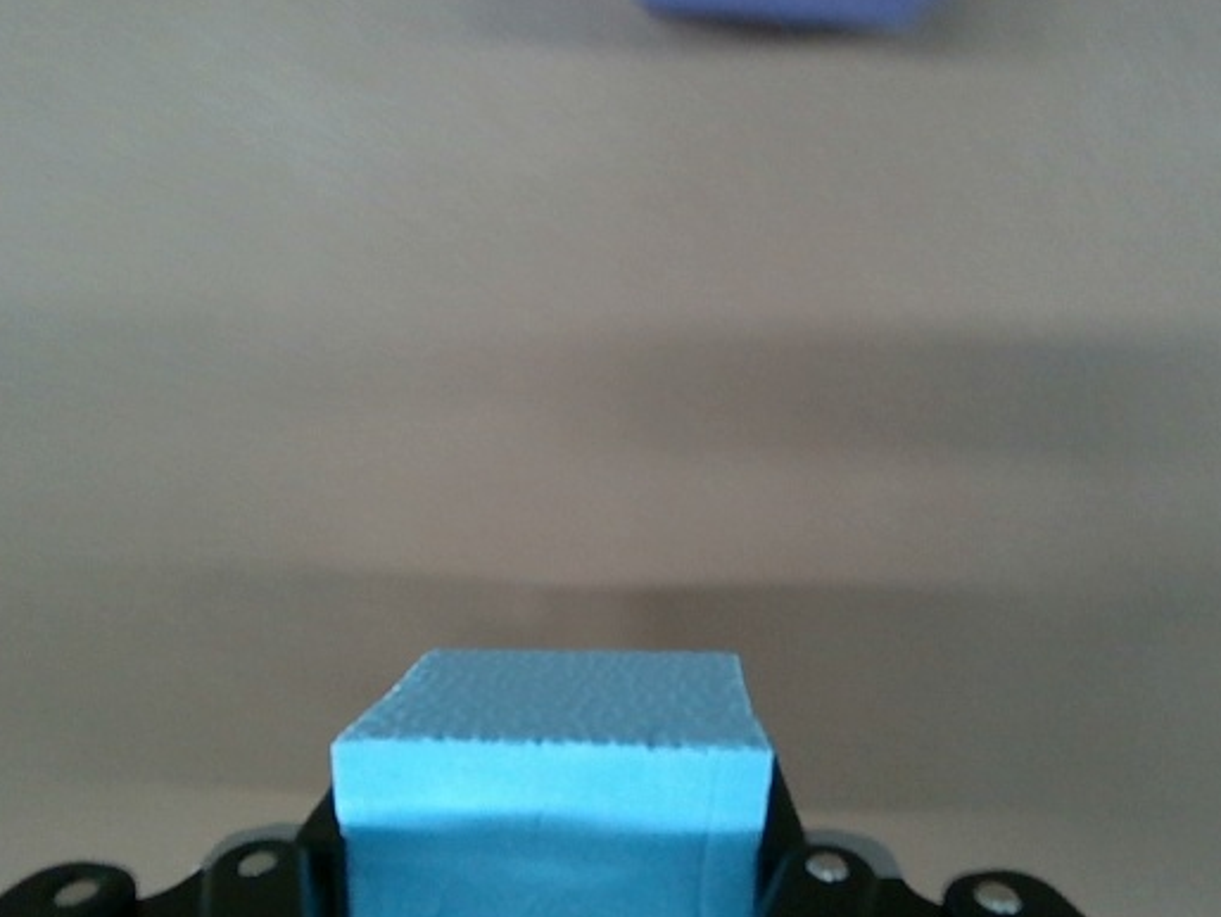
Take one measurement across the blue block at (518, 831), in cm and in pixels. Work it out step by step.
Real size ≈ 5.7 cm
Endpoints: (343, 831), (761, 831)
Size in pixels = 761 - 343 = 418 px
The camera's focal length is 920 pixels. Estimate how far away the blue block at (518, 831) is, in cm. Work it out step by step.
Depth = focal length * real size / size in pixels = 920 * 5.7 / 418 = 12.5 cm
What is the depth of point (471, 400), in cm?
22.9
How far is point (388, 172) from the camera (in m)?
0.217
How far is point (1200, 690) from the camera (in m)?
0.241
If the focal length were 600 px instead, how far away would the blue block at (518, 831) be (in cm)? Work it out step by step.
Depth = focal length * real size / size in pixels = 600 * 5.7 / 418 = 8.2 cm
